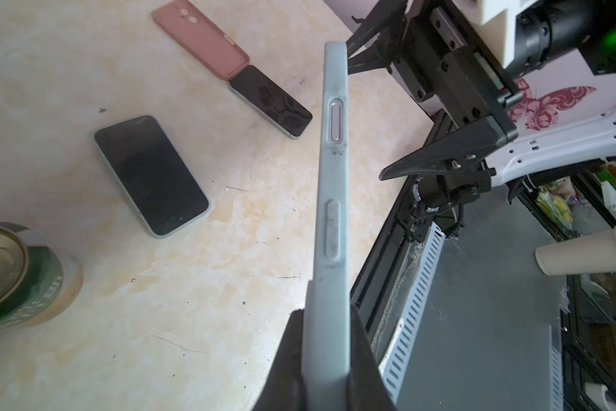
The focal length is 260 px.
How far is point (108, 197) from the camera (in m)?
0.300
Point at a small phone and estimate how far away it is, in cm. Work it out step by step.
Position in the image: (250, 84)
Edges: (237, 74), (304, 128)
Size in pixels = sqrt((304 - 237)^2 + (128 - 74)^2) = 86 px
Real size: about 14.5 cm
Depth = focal length * real size / size in pixels = 260 * 14.5 / 86 = 43.8 cm
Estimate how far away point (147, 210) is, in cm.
30.4
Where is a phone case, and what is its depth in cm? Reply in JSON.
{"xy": [186, 24], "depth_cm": 44.3}
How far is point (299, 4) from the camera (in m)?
0.620
